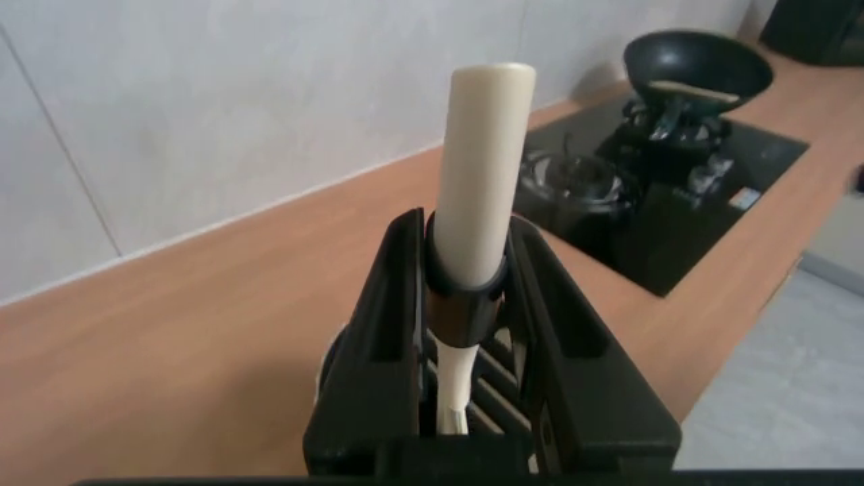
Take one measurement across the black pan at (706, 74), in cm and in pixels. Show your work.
True span ≈ 27.8 cm
Edges: (625, 67), (771, 80)
Span in pixels = √((771 − 625)² + (80 − 67)²) = 147 px
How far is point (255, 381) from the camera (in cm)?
44.5
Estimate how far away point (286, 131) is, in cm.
60.7
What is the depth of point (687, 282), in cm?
55.3
